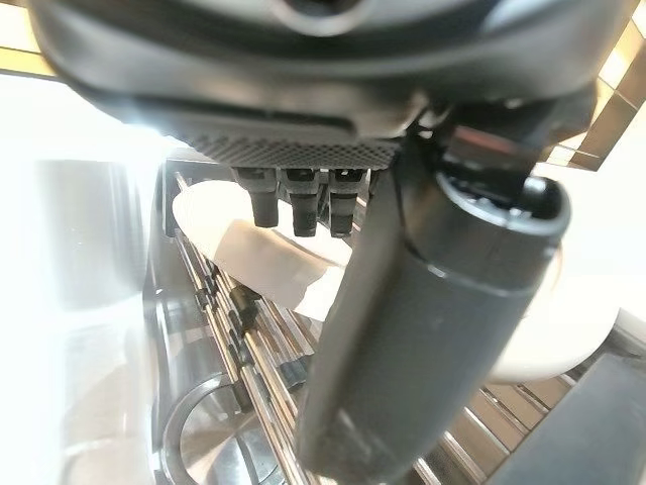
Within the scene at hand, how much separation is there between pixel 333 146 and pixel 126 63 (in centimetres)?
3.8

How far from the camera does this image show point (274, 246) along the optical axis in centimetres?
14.3

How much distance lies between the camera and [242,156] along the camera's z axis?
0.254 ft

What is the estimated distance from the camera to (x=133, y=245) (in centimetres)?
33.3

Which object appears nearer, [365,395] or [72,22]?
[72,22]

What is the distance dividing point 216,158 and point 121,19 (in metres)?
0.04

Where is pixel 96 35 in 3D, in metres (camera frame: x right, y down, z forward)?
(-0.032, -0.029, 0.040)

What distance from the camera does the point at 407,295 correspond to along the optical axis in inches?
2.27

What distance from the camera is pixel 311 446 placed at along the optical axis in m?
0.08

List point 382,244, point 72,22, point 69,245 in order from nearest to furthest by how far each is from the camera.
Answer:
point 72,22 < point 382,244 < point 69,245

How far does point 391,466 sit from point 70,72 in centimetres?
10.2

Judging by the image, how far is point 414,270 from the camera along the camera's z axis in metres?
0.06

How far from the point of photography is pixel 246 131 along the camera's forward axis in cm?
6.1

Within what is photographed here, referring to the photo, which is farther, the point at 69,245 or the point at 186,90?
the point at 69,245

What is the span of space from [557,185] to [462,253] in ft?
0.08

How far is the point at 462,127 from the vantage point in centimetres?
5.1

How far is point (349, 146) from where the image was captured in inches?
2.67

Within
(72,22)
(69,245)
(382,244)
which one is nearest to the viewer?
(72,22)

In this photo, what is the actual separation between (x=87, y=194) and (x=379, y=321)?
34.5 cm

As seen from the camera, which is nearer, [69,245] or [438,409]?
[438,409]

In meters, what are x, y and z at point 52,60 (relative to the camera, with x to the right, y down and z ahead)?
(-0.042, -0.029, 0.045)

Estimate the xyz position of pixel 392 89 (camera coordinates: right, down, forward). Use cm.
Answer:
(0.8, -2.5, 4.7)

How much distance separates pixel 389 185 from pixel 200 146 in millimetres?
44
